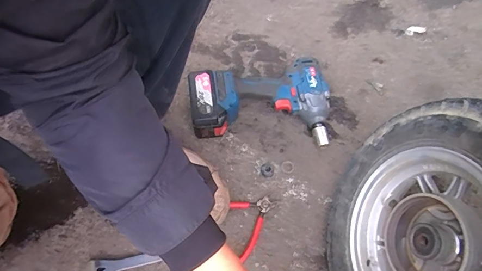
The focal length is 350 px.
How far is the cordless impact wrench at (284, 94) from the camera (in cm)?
65.0
